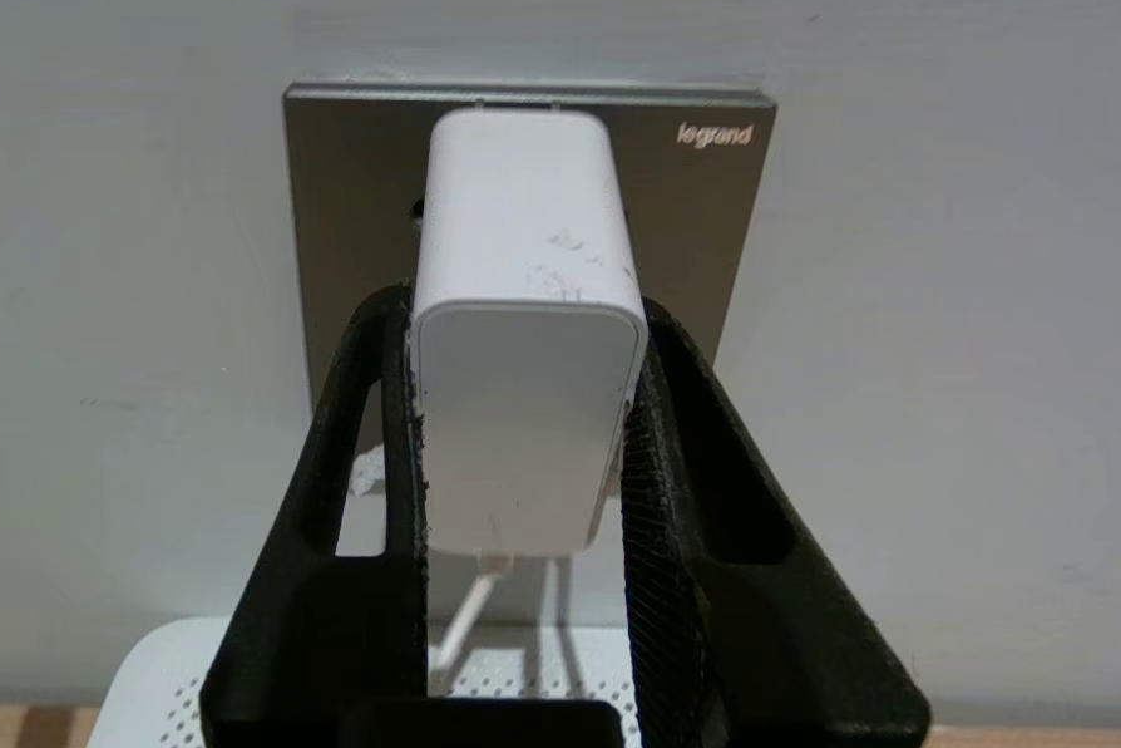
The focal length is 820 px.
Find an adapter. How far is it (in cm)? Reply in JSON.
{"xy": [522, 387], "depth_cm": 11.0}
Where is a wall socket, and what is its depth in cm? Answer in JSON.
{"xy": [352, 200], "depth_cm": 14.8}
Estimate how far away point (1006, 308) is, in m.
0.169
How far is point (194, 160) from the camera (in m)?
0.155
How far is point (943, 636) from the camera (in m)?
0.229
